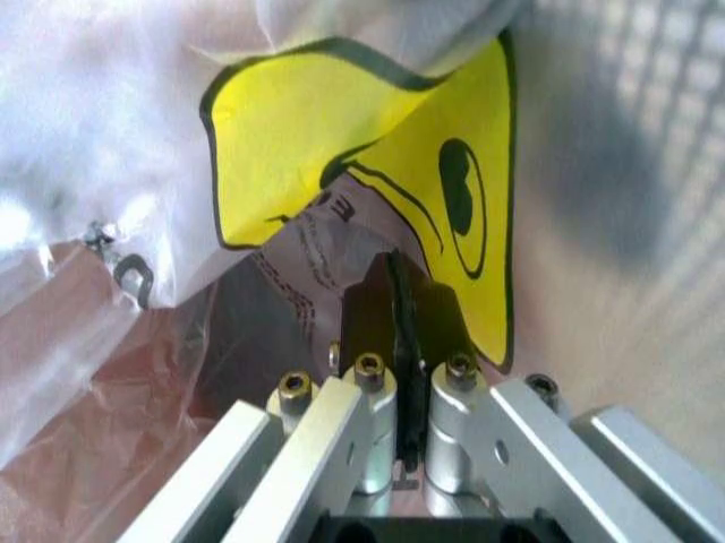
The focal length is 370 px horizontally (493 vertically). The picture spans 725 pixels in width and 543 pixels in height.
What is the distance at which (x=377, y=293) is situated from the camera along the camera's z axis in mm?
117

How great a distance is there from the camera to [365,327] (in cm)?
10.7

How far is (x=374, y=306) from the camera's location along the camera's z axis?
11.3 cm
